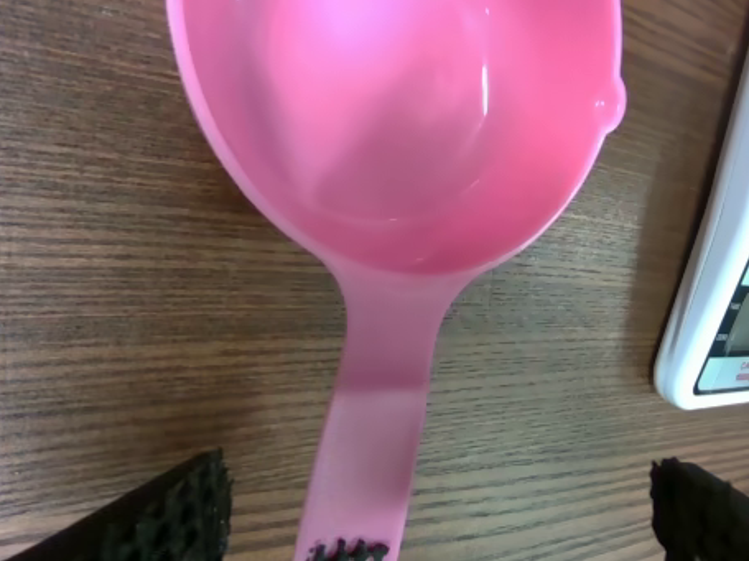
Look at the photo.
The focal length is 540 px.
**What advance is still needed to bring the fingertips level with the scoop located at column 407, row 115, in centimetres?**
4.4

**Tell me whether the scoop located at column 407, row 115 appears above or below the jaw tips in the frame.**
above

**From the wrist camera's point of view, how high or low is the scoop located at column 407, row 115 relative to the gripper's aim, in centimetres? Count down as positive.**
-5.7

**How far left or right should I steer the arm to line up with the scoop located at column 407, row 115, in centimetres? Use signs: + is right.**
-0.9

